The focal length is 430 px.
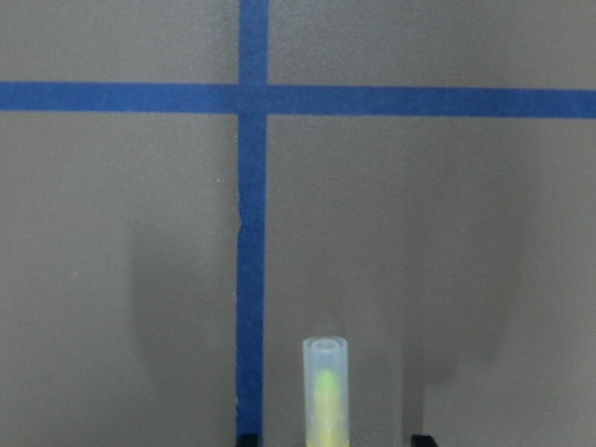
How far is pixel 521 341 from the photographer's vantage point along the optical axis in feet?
0.53

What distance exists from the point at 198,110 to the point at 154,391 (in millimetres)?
105

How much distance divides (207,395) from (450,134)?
0.431 feet

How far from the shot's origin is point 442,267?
0.518ft

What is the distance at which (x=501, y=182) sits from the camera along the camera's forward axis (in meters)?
0.15

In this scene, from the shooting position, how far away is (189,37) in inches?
5.92

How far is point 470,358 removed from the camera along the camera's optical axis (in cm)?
16.1

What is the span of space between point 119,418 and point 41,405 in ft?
0.10

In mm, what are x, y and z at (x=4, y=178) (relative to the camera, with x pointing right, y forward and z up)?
(-106, 154, 16)

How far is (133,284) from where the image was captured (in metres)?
0.16

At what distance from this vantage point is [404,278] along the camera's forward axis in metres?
0.16

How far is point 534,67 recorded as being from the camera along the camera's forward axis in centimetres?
15.2

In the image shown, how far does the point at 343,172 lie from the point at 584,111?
0.09m

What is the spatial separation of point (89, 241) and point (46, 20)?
0.08 metres

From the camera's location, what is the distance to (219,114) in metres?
0.15

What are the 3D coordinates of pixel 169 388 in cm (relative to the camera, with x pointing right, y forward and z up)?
(-4.8, 16.1, -6.3)

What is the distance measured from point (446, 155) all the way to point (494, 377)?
0.09 metres

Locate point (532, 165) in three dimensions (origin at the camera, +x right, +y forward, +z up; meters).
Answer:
(0.085, 0.155, 0.020)
